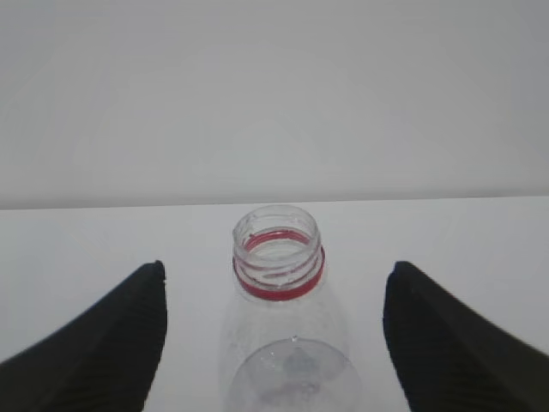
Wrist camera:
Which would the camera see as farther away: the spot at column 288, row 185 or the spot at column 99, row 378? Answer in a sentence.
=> That would be the spot at column 288, row 185.
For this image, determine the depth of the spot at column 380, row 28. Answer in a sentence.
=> The camera is 40.0 centimeters from the spot at column 380, row 28.
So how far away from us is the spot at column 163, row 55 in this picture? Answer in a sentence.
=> The depth is 42.8 centimeters.
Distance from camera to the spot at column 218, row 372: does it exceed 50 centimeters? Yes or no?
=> No
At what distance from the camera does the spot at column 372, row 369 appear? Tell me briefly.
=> Looks like 31.6 centimeters.
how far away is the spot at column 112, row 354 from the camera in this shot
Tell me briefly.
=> About 8.4 centimeters from the camera.
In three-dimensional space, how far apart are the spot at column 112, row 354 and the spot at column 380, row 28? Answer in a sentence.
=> They're about 38.9 centimeters apart.
